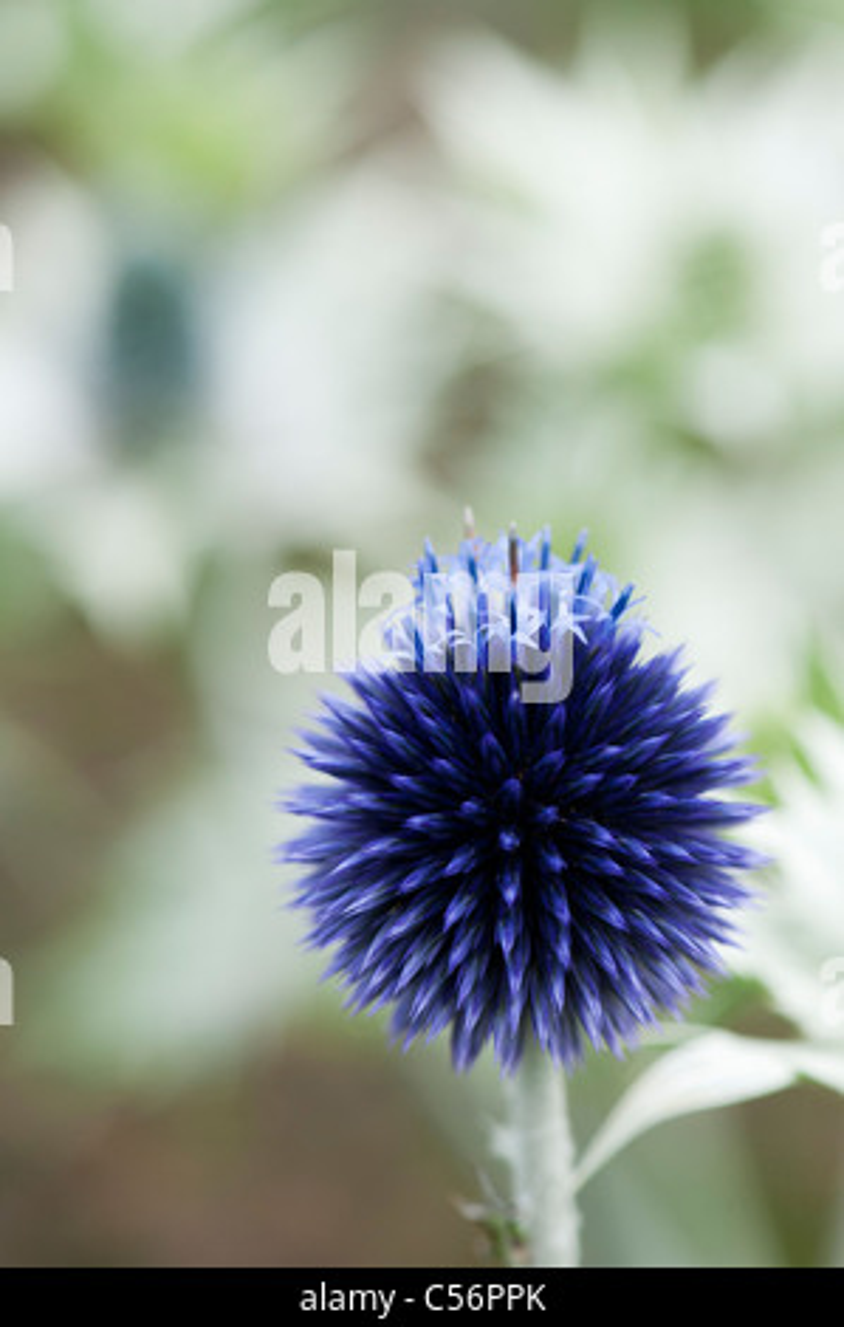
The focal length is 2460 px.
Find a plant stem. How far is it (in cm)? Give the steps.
Location: (543, 1161)
Edges: (532, 1040), (554, 1266)
Size in the image = √((554 − 532)² + (1266 − 1040)²) = 227 px
Real size ≈ 1.9 cm
Depth = focal length × real size ÷ size in the image = 2460 × 1.9 ÷ 227 = 20.6 cm
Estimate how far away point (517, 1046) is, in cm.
20.6
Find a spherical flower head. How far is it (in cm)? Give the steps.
Location: (520, 811)
Edges: (509, 540), (515, 1065)
Size in the image = √((515 − 509)² + (1065 − 540)²) = 525 px
Real size ≈ 4.4 cm
Depth = focal length × real size ÷ size in the image = 2460 × 4.4 ÷ 525 = 20.6 cm
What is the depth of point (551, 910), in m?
0.204
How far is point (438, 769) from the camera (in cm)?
20.4
